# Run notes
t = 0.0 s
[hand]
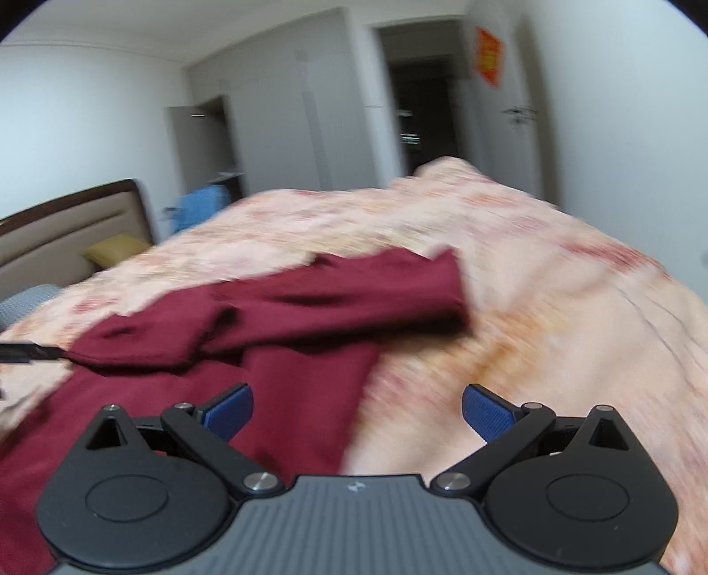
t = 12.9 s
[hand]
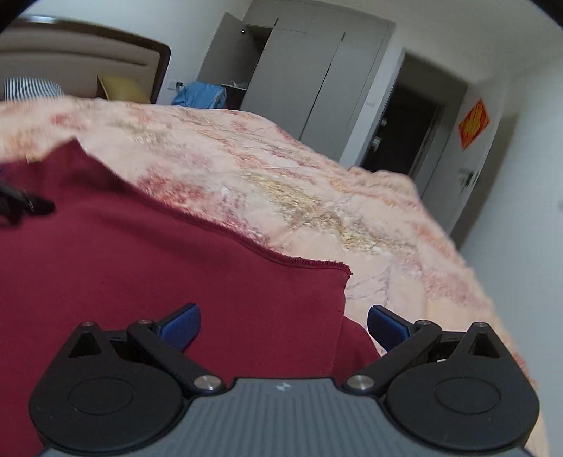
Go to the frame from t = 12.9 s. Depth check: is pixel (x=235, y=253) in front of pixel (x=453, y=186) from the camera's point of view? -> Yes
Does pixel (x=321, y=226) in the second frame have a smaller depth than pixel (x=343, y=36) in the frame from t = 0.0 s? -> Yes
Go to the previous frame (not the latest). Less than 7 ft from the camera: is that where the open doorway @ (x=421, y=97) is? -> No
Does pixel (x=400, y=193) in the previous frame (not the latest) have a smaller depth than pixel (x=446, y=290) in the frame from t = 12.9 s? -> No
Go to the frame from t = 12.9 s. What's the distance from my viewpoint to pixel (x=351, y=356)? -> 0.5 ft
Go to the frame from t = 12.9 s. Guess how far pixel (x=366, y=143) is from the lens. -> 8.2 ft
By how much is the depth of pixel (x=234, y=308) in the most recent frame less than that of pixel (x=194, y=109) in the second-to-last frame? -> 8.3 ft
